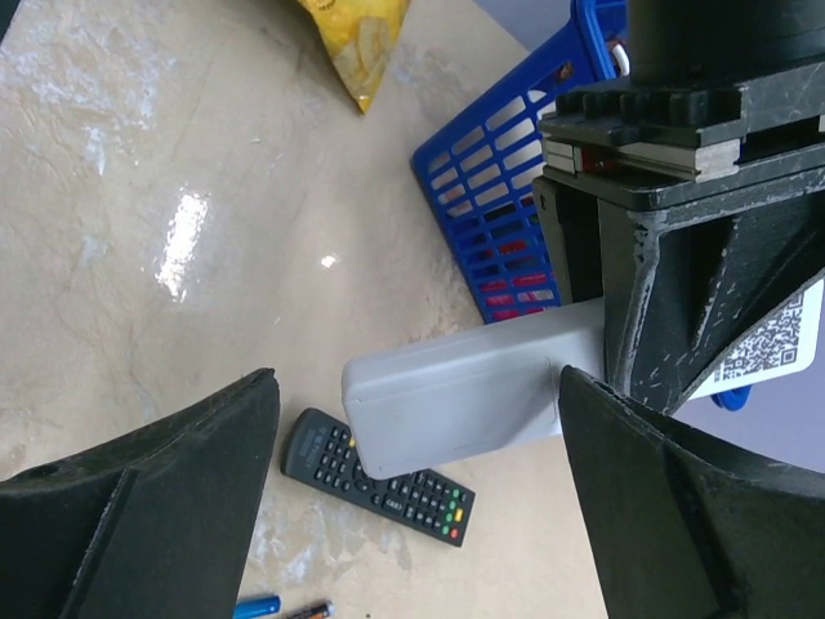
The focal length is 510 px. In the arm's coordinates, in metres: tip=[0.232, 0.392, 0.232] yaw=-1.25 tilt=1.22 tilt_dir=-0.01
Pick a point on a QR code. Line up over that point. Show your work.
QR code: pixel (771, 347)
Where the gripper would land: (418, 378)
Gap right in the image ≈ 0.085 m
Gap up in the image ≈ 0.010 m
Image right, in the arm's axes = (cos(yaw), sin(yaw)) = (cos(-1.25), sin(-1.25)) = (0.315, -0.949)
Image up, in the arm's axes = (-sin(yaw), cos(yaw)) = (0.949, 0.315)
Move = gap right · image right + gap up · image up = 0.085 · (0.315, -0.949) + 0.010 · (0.949, 0.315) = (0.036, -0.078) m
Goal = tip + move = (0.232, 0.392) + (0.036, -0.078) = (0.268, 0.314) m
Distance to move = √(0.036² + (-0.078)²) = 0.086 m
Lined up already (within 0.02 m)? 0.086 ≥ 0.02, so no
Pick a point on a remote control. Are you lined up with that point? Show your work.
Remote control: pixel (426, 502)
Where the gripper would land: (418, 378)
Gap right in the image ≈ 0.177 m
Gap up in the image ≈ -0.070 m
Image right, in the arm's axes = (cos(yaw), sin(yaw)) = (cos(-1.25), sin(-1.25)) = (0.315, -0.949)
Image up, in the arm's axes = (-sin(yaw), cos(yaw)) = (0.949, 0.315)
Move = gap right · image right + gap up · image up = 0.177 · (0.315, -0.949) + (-0.070) · (0.949, 0.315) = (-0.011, -0.190) m
Goal = tip + move = (0.232, 0.392) + (-0.011, -0.190) = (0.221, 0.202) m
Distance to move = √((-0.011)² + (-0.190)²) = 0.190 m
Lined up (within 0.02 m)? 0.190 ≥ 0.02, so no
